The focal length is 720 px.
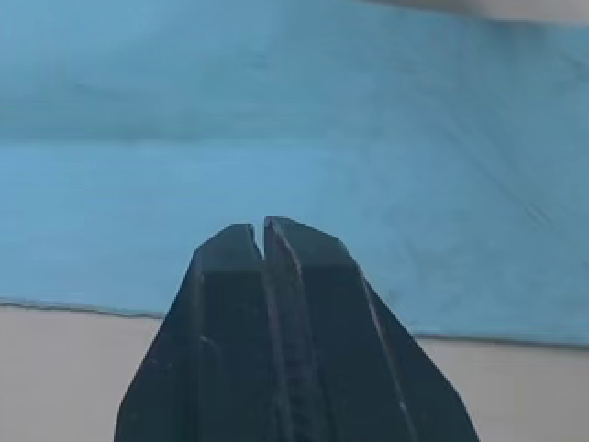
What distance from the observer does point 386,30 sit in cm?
18.3

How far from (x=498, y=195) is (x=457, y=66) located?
1.44 inches

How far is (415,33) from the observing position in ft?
0.605

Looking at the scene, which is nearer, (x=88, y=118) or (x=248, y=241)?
(x=248, y=241)

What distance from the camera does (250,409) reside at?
0.062 metres

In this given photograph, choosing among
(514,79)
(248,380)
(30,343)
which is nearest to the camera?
(248,380)

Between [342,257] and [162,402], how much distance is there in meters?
0.027

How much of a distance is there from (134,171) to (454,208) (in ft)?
0.227

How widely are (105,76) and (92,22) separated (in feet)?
0.054

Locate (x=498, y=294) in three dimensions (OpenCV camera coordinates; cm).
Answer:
(4.1, 1.5, 15.3)

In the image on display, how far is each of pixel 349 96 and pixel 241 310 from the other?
109 mm

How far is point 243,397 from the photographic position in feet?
0.207

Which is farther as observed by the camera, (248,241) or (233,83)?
(233,83)

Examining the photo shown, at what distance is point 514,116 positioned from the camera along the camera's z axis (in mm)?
177

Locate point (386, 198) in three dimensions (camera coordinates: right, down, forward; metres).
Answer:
(0.019, -0.005, 0.159)

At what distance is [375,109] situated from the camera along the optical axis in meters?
0.170

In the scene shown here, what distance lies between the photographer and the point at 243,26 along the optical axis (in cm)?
17.3

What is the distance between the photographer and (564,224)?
165 mm

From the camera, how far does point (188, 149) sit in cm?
15.6

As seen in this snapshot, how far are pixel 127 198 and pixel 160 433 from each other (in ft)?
0.302

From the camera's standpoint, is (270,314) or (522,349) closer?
(270,314)

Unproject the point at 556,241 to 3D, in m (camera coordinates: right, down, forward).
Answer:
(0.056, 0.004, 0.163)

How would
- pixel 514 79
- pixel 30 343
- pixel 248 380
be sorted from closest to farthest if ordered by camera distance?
pixel 248 380, pixel 30 343, pixel 514 79
